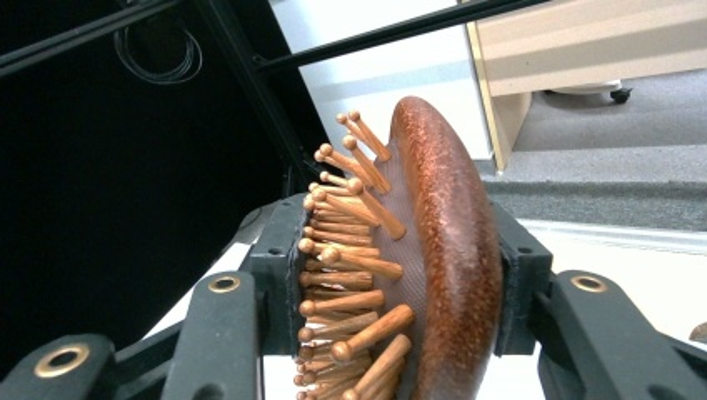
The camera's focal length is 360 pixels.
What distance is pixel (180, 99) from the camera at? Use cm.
That's 130.7 centimeters.
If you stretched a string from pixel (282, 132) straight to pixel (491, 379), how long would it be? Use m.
Somewhere around 1.313 meters.
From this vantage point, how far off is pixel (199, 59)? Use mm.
1322 millimeters.
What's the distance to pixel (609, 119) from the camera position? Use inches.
It's roughly 57.6 inches from the lens.
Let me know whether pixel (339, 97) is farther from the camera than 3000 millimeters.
No
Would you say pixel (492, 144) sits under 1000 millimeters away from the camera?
No
